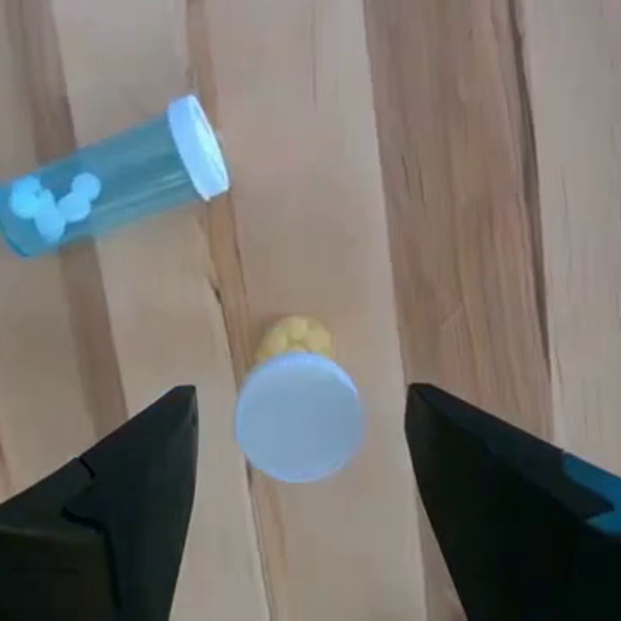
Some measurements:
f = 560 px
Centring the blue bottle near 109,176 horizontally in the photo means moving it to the right.
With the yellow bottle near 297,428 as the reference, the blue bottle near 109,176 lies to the left in the picture.
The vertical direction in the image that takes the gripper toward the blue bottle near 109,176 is up.
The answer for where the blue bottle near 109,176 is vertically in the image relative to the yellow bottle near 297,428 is up.
